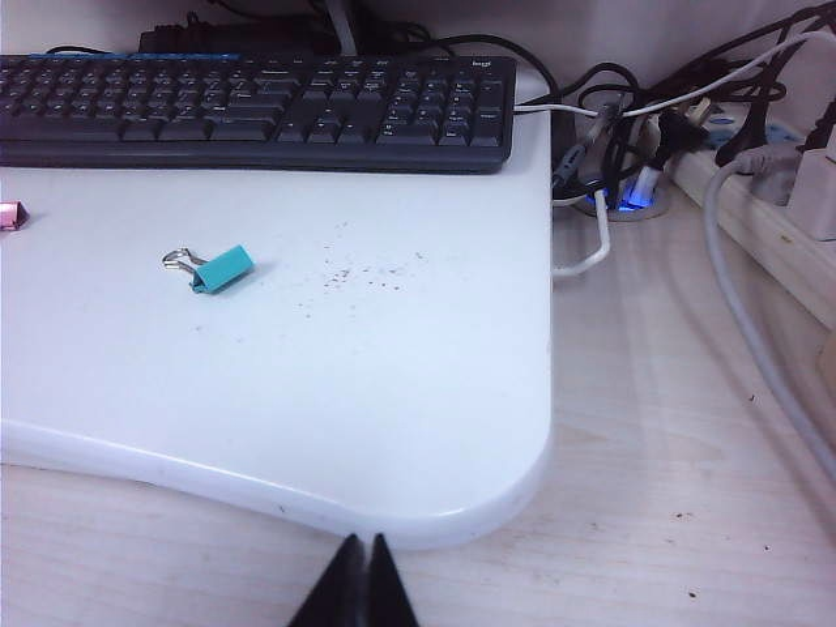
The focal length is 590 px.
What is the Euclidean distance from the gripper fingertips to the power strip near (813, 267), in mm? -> 336 mm
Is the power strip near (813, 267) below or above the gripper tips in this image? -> above
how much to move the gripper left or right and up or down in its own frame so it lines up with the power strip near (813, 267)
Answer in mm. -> 222 mm to the right; 72 mm down
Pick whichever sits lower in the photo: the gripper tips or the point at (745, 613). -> the point at (745, 613)
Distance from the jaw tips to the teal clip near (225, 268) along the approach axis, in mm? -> 180 mm
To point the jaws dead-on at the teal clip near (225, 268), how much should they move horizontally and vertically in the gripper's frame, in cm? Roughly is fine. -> 9 cm to the left; 4 cm down
